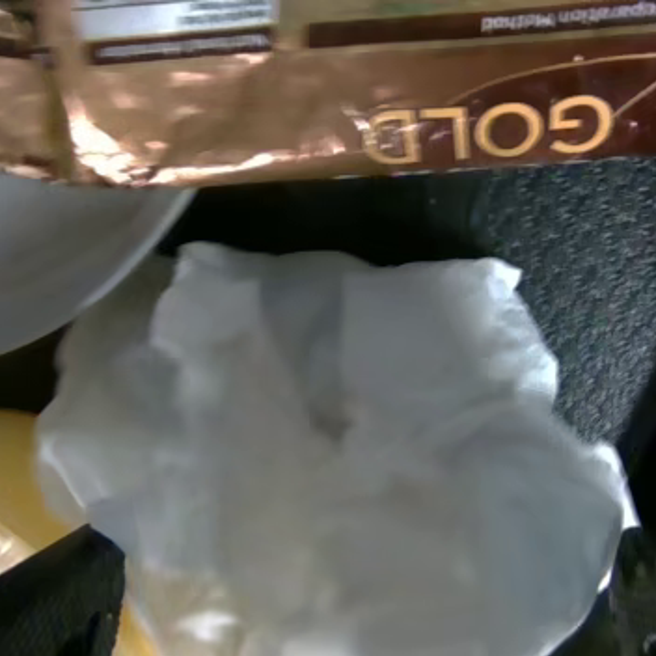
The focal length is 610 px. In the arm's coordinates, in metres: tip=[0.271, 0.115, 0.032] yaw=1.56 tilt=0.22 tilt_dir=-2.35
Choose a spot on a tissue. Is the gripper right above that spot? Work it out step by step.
Tissue: at (330, 429)
Spot straight below the gripper: (362, 555)
Offset right in the image ~ -0.006 m
Offset up in the image ~ 0.018 m
Image right, in the arm's axes = (cos(yaw), sin(yaw)) = (cos(1.56), sin(1.56)) = (0.011, 1.000)
Image up, in the arm's axes = (-sin(yaw), cos(yaw)) = (-1.000, 0.011)
Move = offset right * image right + offset up * image up = -0.006 * (0.011, 1.000) + 0.018 * (-1.000, 0.011) = (-0.018, -0.006) m
New position = tip + move = (0.271, 0.115) + (-0.018, -0.006) = (0.253, 0.109) m
Distance to move = sqrt((-0.018)**2 + (-0.006)**2) = 0.019 m
Lined up (within 0.02 m)? 0.019 < 0.02, so yes
